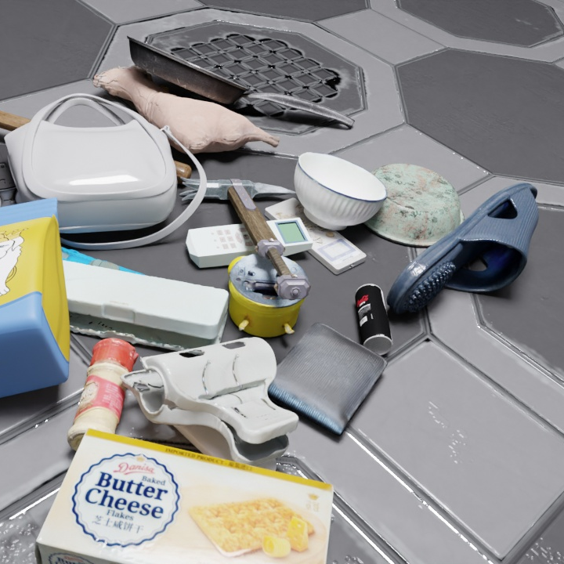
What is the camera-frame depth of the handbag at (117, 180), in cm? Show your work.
Opposite edges: (11, 170), (204, 170)
Actual size across the view ≈ 23.0 cm
Apparent size = 204 - 11 = 193 px
Focal length ≈ 720 px
Depth = focal length · actual size / apparent size = 720 · 23.0 / 193 = 85.8 cm
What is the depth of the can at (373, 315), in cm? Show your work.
Opposite edges: (369, 283), (380, 355)
Actual size across the view ≈ 7.8 cm
Apparent size = √((380 - 369)² + (355 - 283)²) = 73 px
Depth = focal length · actual size / apparent size = 720 · 7.8 / 73 = 76.9 cm
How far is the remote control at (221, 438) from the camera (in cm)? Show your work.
Opposite edges: (169, 412), (288, 446)
Actual size across the view ≈ 11.1 cm
Apparent size = √((288 - 169)² + (446 - 412)²) = 124 px
Depth = focal length · actual size / apparent size = 720 · 11.1 / 124 = 64.5 cm
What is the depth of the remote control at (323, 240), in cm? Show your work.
Opposite edges: (277, 203), (352, 267)
Actual size across the view ≈ 12.2 cm
Apparent size = √((352 - 277)² + (267 - 203)²) = 99 px
Depth = focal length · actual size / apparent size = 720 · 12.2 / 99 = 88.7 cm
